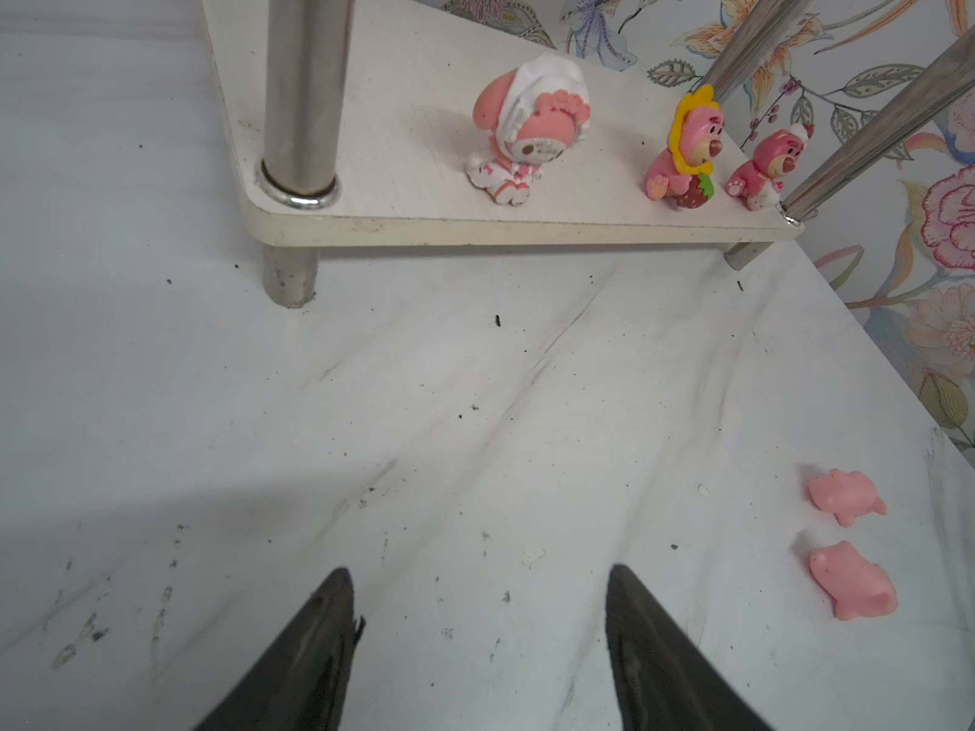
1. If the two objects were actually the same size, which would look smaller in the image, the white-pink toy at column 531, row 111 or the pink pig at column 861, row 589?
The pink pig.
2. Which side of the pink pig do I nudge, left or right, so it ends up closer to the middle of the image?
Right.
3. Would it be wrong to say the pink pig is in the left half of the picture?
Yes.
